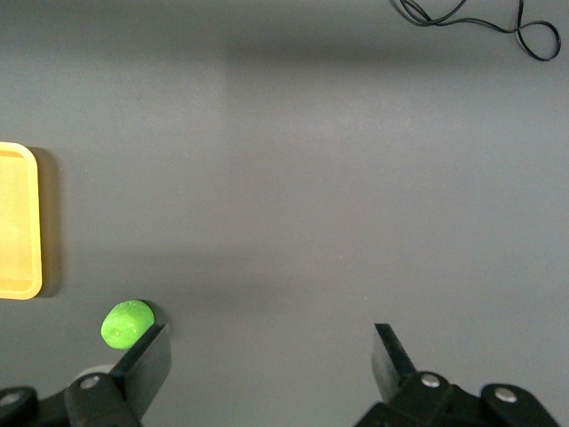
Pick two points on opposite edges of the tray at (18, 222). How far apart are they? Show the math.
Real size ≈ 26.4 cm
Edge pixels: (21, 145), (21, 299)
Size in the image = 299 - 145 = 154 px
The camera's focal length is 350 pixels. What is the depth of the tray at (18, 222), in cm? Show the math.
Distance = focal length · real size / size in the image = 350 · 26.4 / 154 = 60.0 cm
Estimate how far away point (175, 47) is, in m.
0.545
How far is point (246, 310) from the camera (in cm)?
61.2
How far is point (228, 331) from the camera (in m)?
0.619
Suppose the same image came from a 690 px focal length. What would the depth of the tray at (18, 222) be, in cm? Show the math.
Distance = focal length · real size / size in the image = 690 · 26.4 / 154 = 118.3 cm
